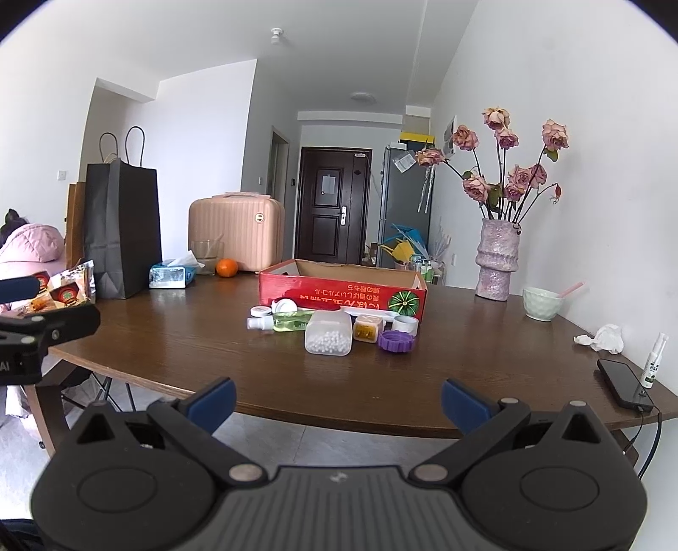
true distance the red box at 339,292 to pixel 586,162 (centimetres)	77.1
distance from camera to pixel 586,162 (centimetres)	59.7
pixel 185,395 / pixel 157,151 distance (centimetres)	373.0
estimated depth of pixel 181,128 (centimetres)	278.7
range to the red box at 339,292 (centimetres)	59.0
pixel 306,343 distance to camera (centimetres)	43.2
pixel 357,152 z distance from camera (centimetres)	473.5
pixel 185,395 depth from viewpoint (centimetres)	30.5
